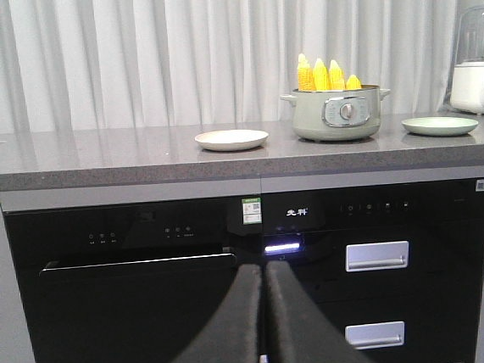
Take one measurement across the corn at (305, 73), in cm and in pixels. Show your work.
Physical size ≈ 9.1 cm
Edge pixels: (304, 56), (307, 89)
Size in the image = sqrt((307 - 304)^2 + (89 - 56)^2) = 33 px
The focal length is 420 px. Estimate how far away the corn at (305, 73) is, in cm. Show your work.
Distance from the camera = focal length * physical size / size in the image = 420 * 9.1 / 33 = 115.8 cm
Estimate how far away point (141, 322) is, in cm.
105.5
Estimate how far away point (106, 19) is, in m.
1.439
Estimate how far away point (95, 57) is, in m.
1.485
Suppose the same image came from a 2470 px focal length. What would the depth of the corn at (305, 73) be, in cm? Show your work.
Distance from the camera = focal length * physical size / size in the image = 2470 * 9.1 / 33 = 681.1 cm
